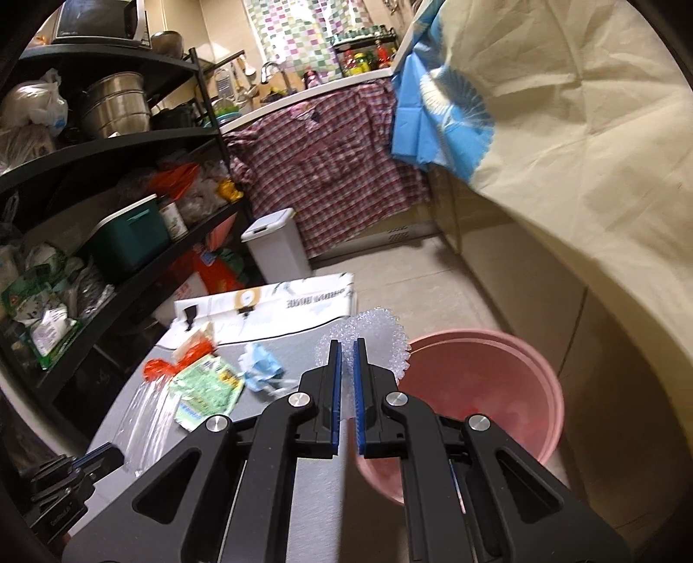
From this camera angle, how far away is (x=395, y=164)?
1017mm

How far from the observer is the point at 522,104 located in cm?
20.1

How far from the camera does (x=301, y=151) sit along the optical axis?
1.036 meters

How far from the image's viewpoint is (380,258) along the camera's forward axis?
1.215 meters

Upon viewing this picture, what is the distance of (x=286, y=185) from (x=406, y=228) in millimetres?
602

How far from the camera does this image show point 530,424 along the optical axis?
0.252m

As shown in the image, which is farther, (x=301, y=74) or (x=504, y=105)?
(x=301, y=74)

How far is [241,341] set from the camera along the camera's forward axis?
1.379ft

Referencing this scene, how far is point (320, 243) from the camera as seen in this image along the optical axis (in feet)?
4.065

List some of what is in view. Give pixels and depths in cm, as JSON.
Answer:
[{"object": "blue face mask", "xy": [264, 368], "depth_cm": 29.4}, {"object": "pink bin", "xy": [498, 390], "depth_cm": 33.5}]

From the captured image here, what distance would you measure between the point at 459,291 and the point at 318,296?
59.1 centimetres

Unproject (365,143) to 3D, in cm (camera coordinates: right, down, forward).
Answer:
(8.1, -58.6, 100.5)

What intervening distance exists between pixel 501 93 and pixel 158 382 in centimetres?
58.6

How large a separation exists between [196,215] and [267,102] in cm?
86.5

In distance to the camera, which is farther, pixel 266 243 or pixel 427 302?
pixel 266 243

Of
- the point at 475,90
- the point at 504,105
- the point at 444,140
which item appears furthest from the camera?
the point at 444,140

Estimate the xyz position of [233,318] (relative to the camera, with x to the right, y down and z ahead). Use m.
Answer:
(-0.219, 0.068, 0.480)

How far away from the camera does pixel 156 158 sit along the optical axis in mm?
755
